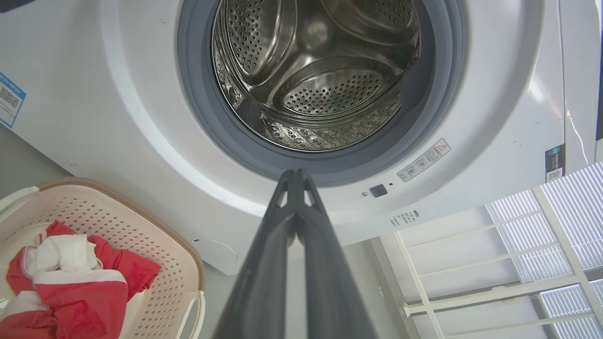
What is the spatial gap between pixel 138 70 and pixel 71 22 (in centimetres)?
7.9

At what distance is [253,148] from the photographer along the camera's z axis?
39.0cm

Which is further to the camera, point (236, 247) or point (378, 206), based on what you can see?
point (236, 247)

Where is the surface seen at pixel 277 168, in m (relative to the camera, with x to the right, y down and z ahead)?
(-0.036, 0.007, 0.379)

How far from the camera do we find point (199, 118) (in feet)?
1.106

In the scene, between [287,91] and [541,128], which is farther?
[287,91]

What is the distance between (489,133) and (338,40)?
43.4 cm

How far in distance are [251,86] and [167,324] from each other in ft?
1.965

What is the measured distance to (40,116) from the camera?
0.335 meters

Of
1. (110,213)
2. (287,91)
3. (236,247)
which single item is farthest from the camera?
(287,91)

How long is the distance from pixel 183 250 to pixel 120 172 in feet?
0.572

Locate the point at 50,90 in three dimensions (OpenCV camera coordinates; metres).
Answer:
(-0.347, -0.103, 0.306)

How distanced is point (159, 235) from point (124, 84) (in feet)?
0.832

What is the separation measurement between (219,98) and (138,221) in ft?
0.816

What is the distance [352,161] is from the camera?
379 mm

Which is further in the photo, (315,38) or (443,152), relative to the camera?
(315,38)

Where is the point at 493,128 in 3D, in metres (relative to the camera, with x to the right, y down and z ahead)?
(0.246, -0.045, 0.287)

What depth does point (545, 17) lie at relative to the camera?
0.205m

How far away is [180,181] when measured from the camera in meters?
0.388

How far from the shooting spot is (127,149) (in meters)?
0.357

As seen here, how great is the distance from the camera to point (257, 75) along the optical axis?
674 mm

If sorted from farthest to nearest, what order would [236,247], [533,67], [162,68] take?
[236,247] > [162,68] > [533,67]

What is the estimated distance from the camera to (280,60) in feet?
2.086
